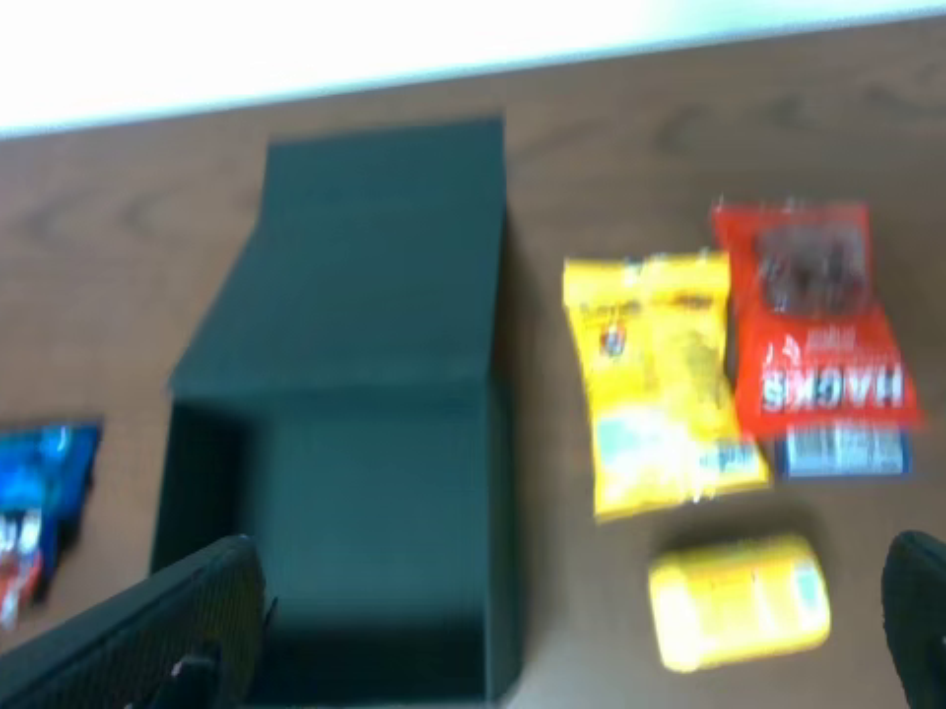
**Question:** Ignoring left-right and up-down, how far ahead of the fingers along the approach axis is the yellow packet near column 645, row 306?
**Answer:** 13.0 inches

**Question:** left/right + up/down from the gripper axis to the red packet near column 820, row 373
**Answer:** 6.3 inches to the right, 4.3 inches down

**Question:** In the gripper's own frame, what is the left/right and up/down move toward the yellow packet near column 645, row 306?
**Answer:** 2.1 inches to the right, 3.1 inches down

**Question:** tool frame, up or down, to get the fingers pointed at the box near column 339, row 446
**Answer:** Down

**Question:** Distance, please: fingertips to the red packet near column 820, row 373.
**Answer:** 13.8 inches

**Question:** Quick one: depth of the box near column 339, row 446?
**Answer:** 17.5 inches

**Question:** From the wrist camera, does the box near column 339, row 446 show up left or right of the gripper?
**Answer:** Left

